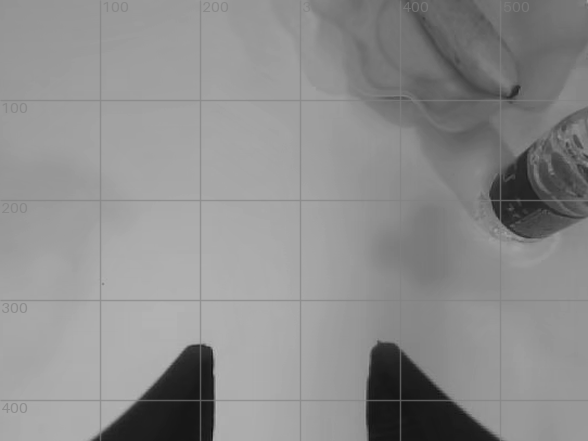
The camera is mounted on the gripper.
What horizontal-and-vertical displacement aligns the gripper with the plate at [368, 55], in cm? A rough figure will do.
right: 7 and up: 6
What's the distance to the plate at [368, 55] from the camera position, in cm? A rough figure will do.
45
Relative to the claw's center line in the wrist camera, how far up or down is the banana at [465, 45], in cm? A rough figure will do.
up: 7
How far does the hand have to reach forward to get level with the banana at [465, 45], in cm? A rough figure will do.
34
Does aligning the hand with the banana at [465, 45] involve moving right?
Yes
